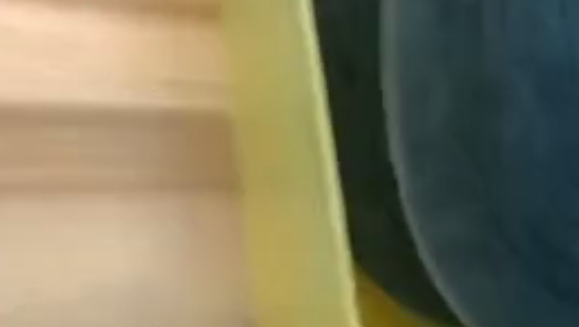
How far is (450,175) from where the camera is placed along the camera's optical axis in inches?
5.94

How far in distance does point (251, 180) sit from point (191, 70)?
0.034 m

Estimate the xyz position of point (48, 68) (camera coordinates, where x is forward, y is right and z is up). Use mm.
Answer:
(178, -60, 24)

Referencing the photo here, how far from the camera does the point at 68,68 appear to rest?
0.179 meters

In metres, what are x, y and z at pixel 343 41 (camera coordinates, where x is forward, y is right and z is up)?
(0.191, 0.013, 0.030)

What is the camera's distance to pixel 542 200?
0.454ft

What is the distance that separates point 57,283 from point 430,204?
8.5 centimetres

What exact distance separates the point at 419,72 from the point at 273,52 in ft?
0.107

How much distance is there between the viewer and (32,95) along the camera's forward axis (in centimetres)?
17.4

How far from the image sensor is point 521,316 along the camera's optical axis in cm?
13.6

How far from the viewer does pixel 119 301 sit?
0.164 m

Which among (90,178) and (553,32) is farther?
(90,178)

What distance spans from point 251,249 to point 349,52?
0.055 metres

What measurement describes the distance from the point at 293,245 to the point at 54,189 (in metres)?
0.059

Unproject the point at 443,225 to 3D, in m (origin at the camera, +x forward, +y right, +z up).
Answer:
(0.149, 0.030, -0.013)

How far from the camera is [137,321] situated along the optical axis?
164mm

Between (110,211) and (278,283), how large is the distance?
1.72 inches

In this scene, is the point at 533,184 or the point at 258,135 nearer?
the point at 533,184

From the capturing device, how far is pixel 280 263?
0.539 feet

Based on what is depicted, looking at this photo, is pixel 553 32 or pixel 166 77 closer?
pixel 553 32

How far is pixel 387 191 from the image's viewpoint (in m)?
0.180
